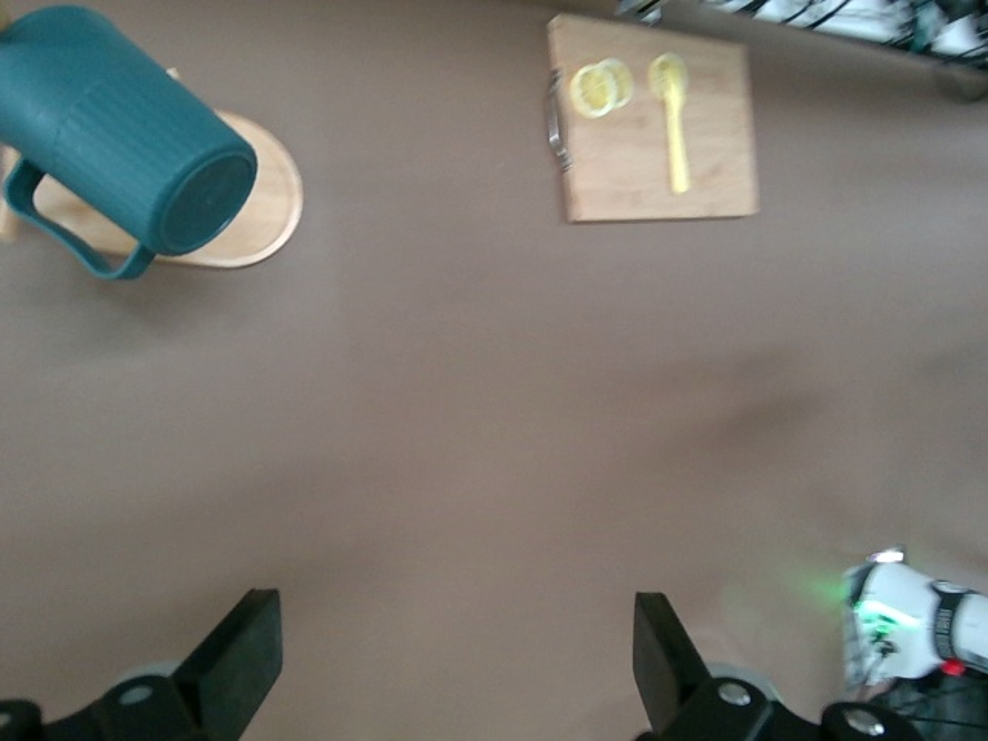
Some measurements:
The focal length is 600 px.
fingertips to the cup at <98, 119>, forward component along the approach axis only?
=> about 5.2 inches
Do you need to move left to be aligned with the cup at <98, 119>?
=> yes
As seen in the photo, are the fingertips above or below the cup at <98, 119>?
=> below
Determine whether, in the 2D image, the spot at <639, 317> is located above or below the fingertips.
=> above
